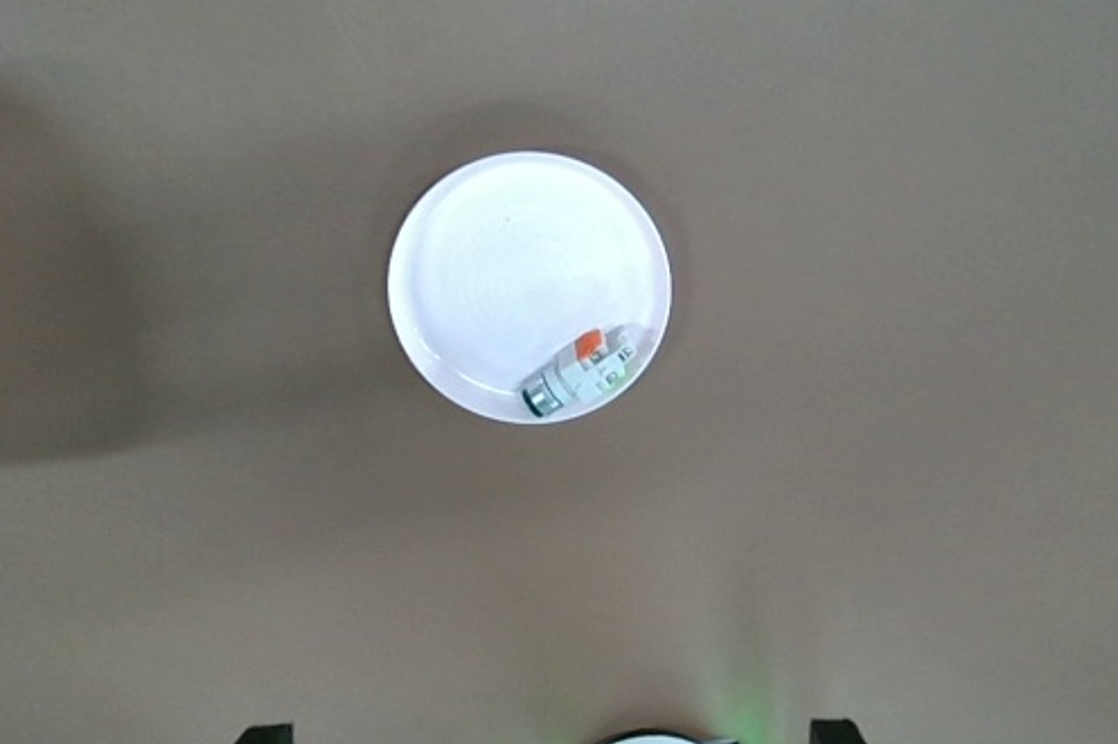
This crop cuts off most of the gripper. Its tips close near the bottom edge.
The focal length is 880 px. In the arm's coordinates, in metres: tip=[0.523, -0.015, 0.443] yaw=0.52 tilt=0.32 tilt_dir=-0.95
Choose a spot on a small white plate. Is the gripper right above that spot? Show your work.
Small white plate: pixel (528, 249)
Where the gripper would land: (562, 223)
Error right in the picture ≈ -0.023 m
Error up in the picture ≈ -0.017 m
Picture right, in the arm's axes = (cos(yaw), sin(yaw)) = (cos(0.52), sin(0.52)) = (0.868, 0.497)
Picture up, in the arm's axes = (-sin(yaw), cos(yaw)) = (-0.497, 0.868)
Move = error right * picture right + error up * picture up = -0.023 * (0.868, 0.497) + (-0.017) * (-0.497, 0.868) = (-0.012, -0.026) m
Target = tip + move = (0.523, -0.015) + (-0.012, -0.026) = (0.511, -0.041) m
Length of the move = sqrt((-0.012)^2 + (-0.026)^2) = 0.029 m
Lined up (within 0.02 m)? 0.029 >= 0.02, so no
